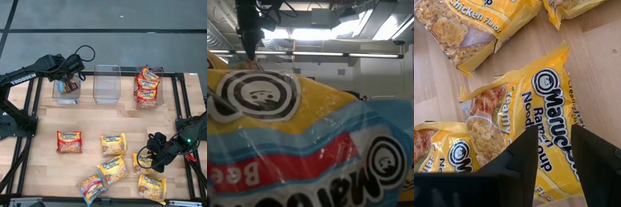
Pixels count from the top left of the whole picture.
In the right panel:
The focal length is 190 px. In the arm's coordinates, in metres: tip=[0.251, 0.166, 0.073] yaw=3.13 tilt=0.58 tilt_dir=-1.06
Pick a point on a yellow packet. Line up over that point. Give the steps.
Yellow packet: pixel (539, 117)
Going straight down, the gripper lands at: (568, 134)
Offset right in the picture: about -0.023 m
Offset up in the picture: about 0.014 m
Picture right, in the arm's axes = (cos(yaw), sin(yaw)) = (cos(3.13), sin(3.13)) = (-1.000, 0.012)
Picture up, in the arm's axes = (-sin(yaw), cos(yaw)) = (-0.012, -1.000)
Move = offset right * picture right + offset up * picture up = -0.023 * (-1.000, 0.012) + 0.014 * (-0.012, -1.000) = (0.023, -0.014) m
New position = tip + move = (0.251, 0.166) + (0.023, -0.014) = (0.274, 0.152) m
Length of the move = sqrt(0.023^2 + (-0.014)^2) = 0.027 m
Lined up to begin with (within 0.02 m)? 0.027 >= 0.02, so no
